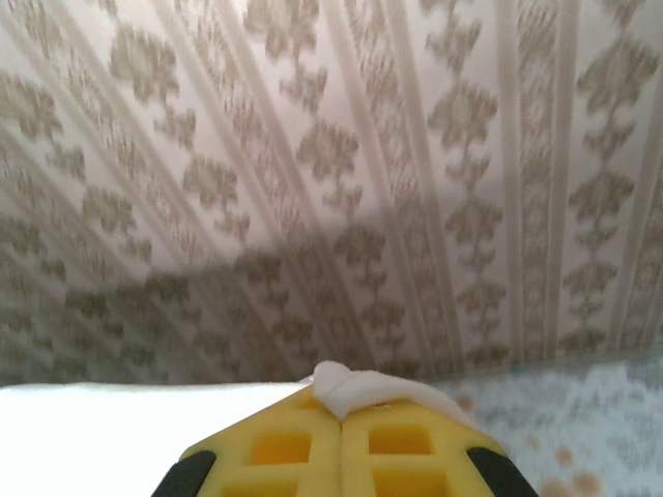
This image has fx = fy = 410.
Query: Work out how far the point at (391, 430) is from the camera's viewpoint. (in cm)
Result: Approx. 7.1 cm
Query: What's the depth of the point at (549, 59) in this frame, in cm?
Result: Approx. 36.4 cm
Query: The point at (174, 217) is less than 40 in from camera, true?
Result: Yes
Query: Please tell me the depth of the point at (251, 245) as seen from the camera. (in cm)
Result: Approx. 52.0 cm
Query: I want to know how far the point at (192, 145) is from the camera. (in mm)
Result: Approx. 432 mm
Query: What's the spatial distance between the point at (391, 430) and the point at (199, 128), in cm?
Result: Approx. 41.0 cm
